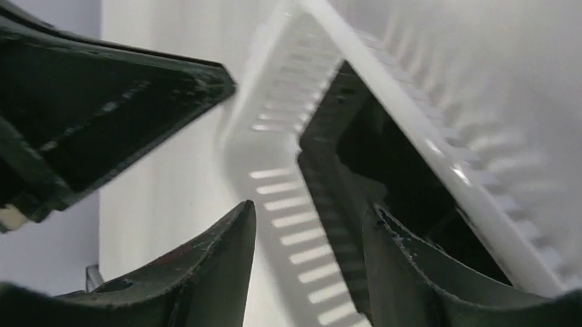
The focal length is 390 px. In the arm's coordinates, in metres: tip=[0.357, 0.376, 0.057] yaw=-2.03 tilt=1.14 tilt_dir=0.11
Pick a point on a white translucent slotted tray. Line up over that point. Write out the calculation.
White translucent slotted tray: pixel (300, 48)
Going straight down, the gripper lands at: (374, 202)
Error right in the picture ≈ -0.016 m
Error up in the picture ≈ 0.067 m
Picture right, in the arm's axes = (cos(yaw), sin(yaw)) = (cos(-2.03), sin(-2.03)) = (-0.443, -0.896)
Picture up, in the arm's axes = (-sin(yaw), cos(yaw)) = (0.896, -0.443)
Move = error right * picture right + error up * picture up = -0.016 * (-0.443, -0.896) + 0.067 * (0.896, -0.443) = (0.067, -0.015) m
Goal = tip + move = (0.357, 0.376) + (0.067, -0.015) = (0.424, 0.361) m
Distance to move = sqrt(0.067^2 + (-0.015)^2) = 0.069 m
Already lined up (within 0.02 m)? 0.069 >= 0.02, so no
